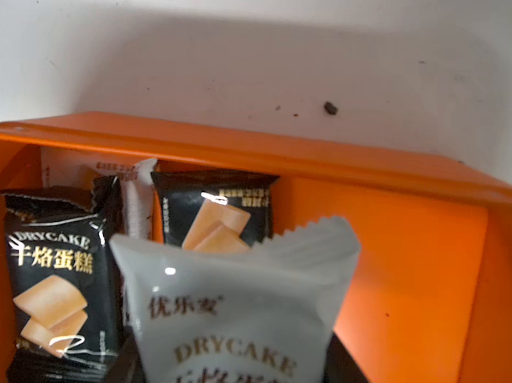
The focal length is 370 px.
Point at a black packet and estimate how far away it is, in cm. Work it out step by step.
Position in the image: (59, 222)
Edge pixels: (59, 187), (82, 380)
Size in pixels = √((82 − 59)² + (380 − 187)²) = 194 px
Real size ≈ 7.3 cm
Depth = focal length × real size ÷ size in pixels = 370 × 7.3 ÷ 194 = 13.9 cm
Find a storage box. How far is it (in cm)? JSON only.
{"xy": [470, 328], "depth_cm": 14.8}
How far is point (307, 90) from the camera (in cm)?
14.7
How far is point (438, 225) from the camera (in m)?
0.145
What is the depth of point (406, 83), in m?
0.142
